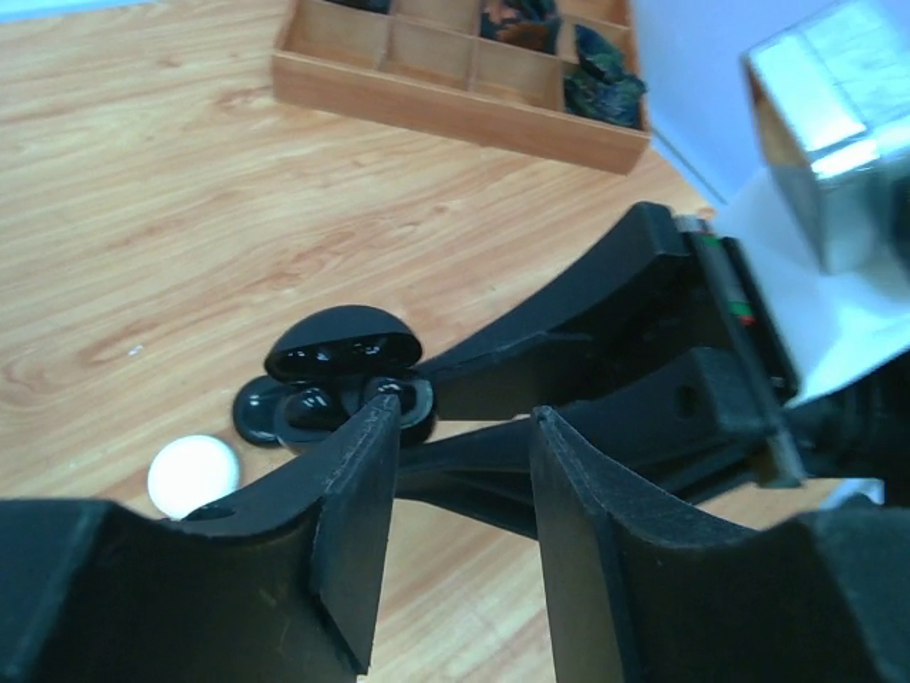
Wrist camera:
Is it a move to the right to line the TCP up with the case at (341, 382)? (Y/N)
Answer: N
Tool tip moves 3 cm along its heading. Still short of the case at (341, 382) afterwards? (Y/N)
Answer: N
